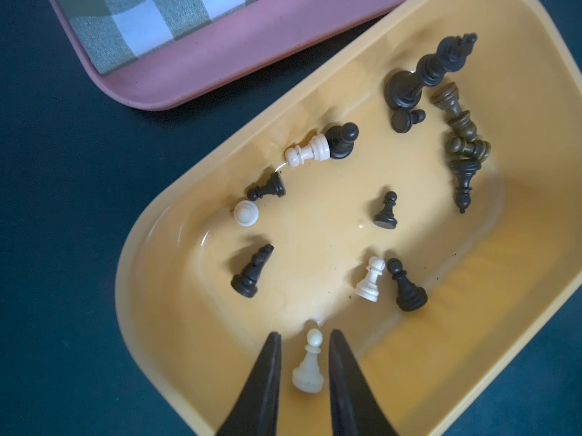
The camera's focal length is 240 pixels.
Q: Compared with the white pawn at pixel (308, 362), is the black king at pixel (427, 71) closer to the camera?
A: Yes.
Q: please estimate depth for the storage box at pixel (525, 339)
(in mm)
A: 118
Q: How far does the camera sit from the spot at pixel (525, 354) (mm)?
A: 192
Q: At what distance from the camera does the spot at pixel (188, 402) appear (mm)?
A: 104
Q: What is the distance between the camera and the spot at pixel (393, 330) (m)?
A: 0.171
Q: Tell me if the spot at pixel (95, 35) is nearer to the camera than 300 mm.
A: Yes.
